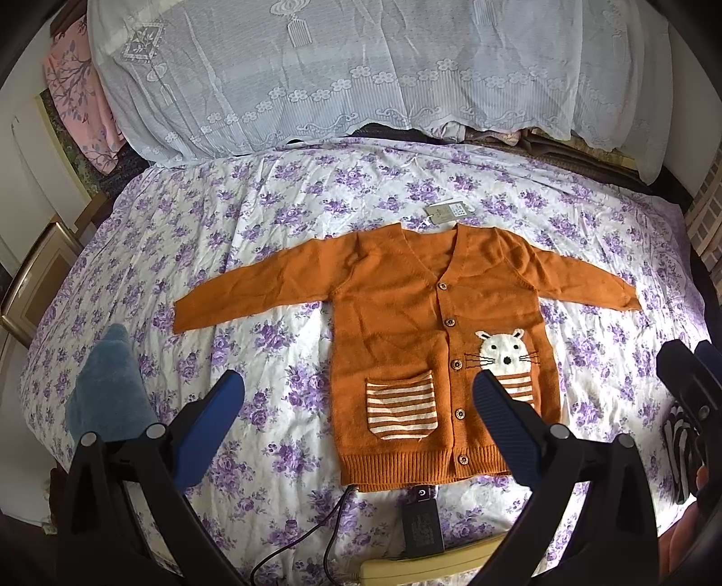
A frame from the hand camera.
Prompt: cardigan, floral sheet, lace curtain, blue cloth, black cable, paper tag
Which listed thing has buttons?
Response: Cardigan

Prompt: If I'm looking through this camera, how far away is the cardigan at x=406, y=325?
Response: Around 366 millimeters.

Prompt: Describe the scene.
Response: Clothing is spread out flat on a bed with a white and purple floral sheet, and a pale lace curtain hangs behind it. A blue item lies to the left, and dark gripper arms with blue pads reach in from the bottom. A black device and cables are near the front.

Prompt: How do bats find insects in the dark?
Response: Many bats make high-pitched calls and listen for the echoes.

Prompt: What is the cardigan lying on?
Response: The cardigan is lying on a bed covered with a floral sheet.

